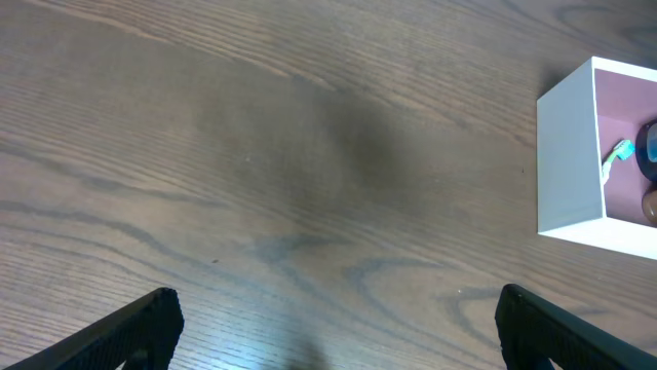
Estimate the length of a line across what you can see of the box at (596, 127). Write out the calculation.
Real span ≈ 21.3 cm
Endpoints: (596, 58), (596, 246)
Span in the image = 246 − 58 = 188 px
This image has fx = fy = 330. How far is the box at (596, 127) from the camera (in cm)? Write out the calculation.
Depth = focal length × real span ÷ span in the image = 330 × 21.3 ÷ 188 = 37.4 cm
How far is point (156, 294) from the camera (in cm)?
8.5
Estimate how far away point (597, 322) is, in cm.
37.4
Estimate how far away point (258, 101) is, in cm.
40.7
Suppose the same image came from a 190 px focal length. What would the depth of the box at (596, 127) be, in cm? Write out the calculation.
Depth = focal length × real span ÷ span in the image = 190 × 21.3 ÷ 188 = 21.5 cm
